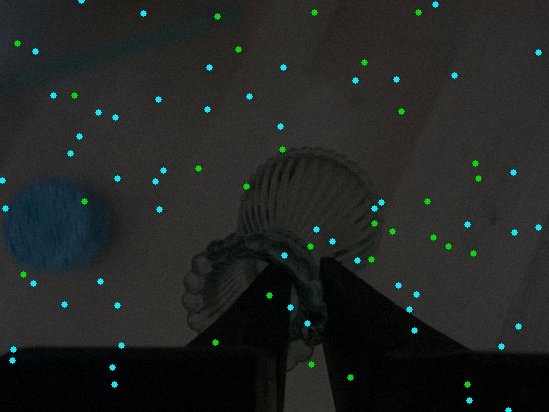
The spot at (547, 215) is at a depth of 242 mm.
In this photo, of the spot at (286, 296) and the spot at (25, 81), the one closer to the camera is the spot at (286, 296).
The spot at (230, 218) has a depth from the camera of 262 mm.
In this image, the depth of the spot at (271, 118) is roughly 270 mm.
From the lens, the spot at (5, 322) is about 265 mm away.
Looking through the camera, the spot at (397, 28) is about 272 mm away.
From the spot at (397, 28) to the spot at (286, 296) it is 258 mm.
